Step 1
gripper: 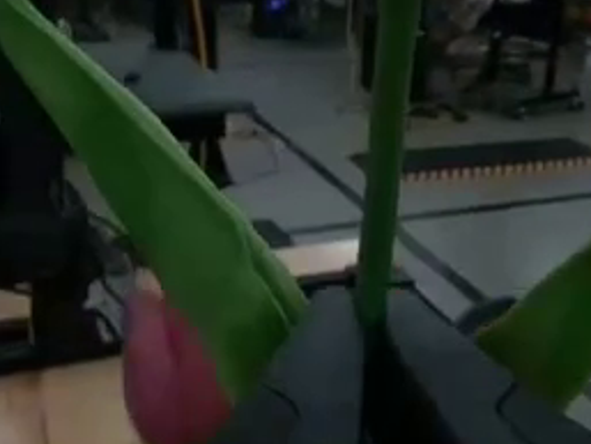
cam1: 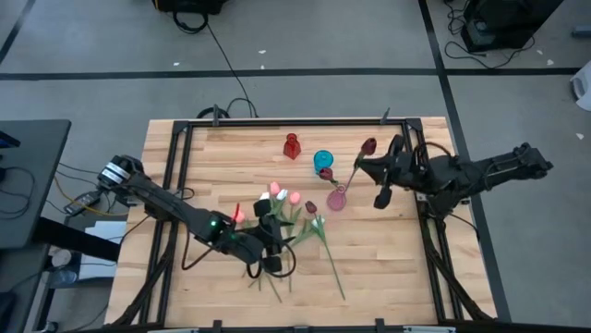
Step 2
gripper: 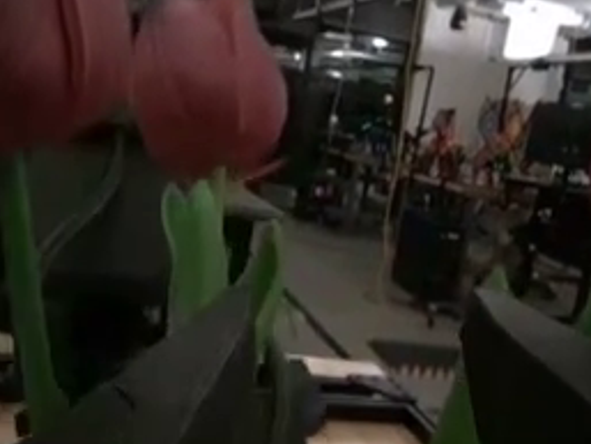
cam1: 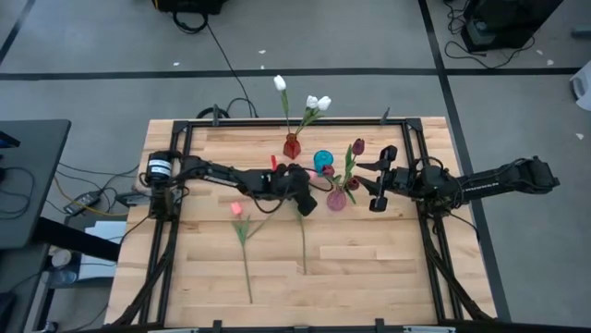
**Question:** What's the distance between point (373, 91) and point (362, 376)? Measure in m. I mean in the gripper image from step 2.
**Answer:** It's about 4.97 m.

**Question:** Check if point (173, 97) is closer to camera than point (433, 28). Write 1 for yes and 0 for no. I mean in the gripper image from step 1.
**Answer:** 1

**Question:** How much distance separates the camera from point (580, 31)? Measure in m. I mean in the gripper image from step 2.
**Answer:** It's roughly 5.36 m from the lens.

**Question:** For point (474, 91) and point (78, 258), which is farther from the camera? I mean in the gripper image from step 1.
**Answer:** Point (474, 91), it's more distant.

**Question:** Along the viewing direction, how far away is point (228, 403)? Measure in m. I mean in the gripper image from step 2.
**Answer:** That's 0.09 m.

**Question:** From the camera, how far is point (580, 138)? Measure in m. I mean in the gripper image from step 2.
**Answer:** It's about 4.59 m away.

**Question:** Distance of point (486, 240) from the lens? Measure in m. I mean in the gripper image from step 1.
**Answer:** 2.91 m, roughly.

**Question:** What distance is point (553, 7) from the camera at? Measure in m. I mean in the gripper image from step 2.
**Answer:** 5.39 m.

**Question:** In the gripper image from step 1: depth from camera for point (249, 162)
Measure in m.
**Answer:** I'd estimate 3.69 m.

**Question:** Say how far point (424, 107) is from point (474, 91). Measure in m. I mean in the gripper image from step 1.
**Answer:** That's roughly 0.38 m.

